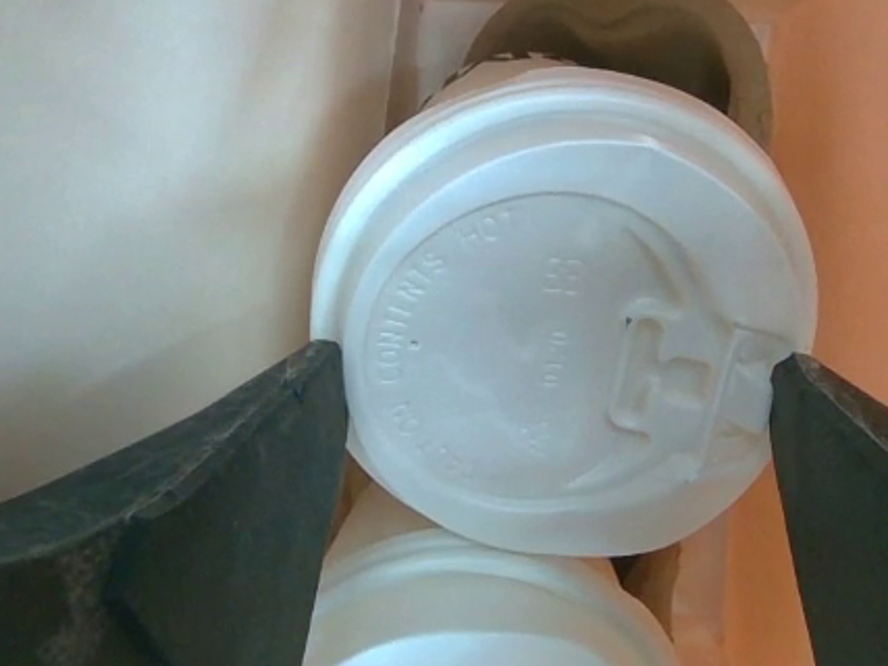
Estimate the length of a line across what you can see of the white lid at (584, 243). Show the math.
Real span ≈ 8.1 cm
Edges: (475, 537), (644, 82)
Span in the image = √((644 - 475)² + (537 - 82)²) = 485 px
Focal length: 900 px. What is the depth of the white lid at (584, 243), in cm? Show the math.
Depth = focal length · real span / span in the image = 900 · 8.1 / 485 = 15.0 cm
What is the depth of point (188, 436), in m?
0.10
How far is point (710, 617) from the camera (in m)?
0.26
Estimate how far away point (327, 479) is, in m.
0.14
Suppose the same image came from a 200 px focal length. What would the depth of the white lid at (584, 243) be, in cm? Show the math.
Depth = focal length · real span / span in the image = 200 · 8.1 / 485 = 3.3 cm
